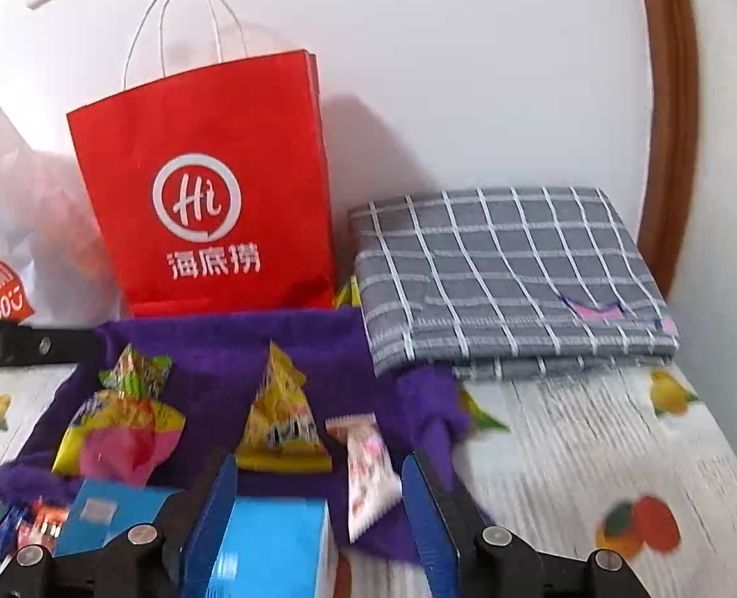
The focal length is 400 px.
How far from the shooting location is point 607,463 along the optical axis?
0.818 ft

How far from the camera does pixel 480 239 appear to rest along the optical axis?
42.3cm

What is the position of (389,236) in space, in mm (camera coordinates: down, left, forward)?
(-68, -23, 421)

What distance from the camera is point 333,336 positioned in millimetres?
368

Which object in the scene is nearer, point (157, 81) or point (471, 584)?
point (471, 584)

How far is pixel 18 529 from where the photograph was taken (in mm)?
157

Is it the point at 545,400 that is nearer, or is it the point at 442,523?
the point at 442,523

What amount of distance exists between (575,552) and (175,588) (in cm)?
24.6

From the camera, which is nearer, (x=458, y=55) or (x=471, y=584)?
(x=471, y=584)

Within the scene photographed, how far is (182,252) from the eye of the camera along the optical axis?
34.9cm

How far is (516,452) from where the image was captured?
267 millimetres

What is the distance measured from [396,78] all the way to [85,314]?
439 mm

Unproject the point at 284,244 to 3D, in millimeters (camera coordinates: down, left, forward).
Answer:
(-51, 75, 353)

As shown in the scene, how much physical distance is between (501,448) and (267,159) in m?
0.295

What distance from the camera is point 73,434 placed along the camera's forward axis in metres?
0.207

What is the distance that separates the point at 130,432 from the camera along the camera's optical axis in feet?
0.748

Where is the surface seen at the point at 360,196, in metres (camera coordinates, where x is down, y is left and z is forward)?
(-0.124, 0.008, 0.466)

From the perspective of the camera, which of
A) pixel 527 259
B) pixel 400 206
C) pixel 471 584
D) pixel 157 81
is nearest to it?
pixel 471 584

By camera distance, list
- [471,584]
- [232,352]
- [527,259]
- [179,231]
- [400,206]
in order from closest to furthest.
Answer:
1. [471,584]
2. [179,231]
3. [232,352]
4. [527,259]
5. [400,206]

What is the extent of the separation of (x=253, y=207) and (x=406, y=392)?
203 millimetres

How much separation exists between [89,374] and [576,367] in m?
0.464

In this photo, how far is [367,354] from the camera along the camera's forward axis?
0.348 m

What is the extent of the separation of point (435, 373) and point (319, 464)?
110 mm
